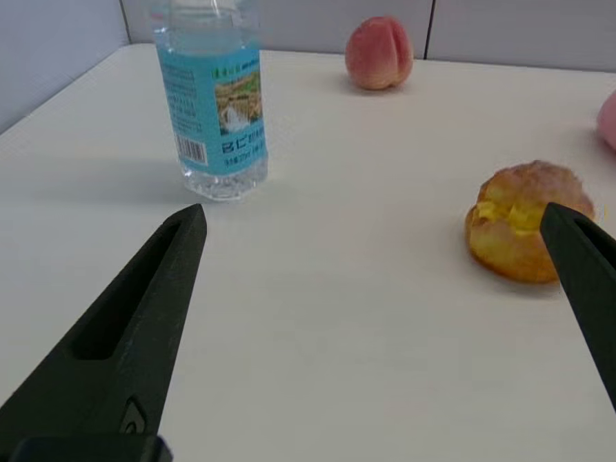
Depth check: is point (409, 234) in front of the cream puff at (519, 225) from the camera's point of view?
A. No
B. Yes
=> A
How far into the scene is the bottle at (214, 114), counting from the camera?
A. 150 mm
B. 584 mm
C. 296 mm
D. 76 mm
=> C
Tell me how far into the scene point (239, 171) sits, measured from the camera.
A. 329 mm
B. 179 mm
=> A
Let me know the depth of point (107, 415).
A. 22 mm
B. 69 mm
C. 12 mm
D. 39 mm
=> B
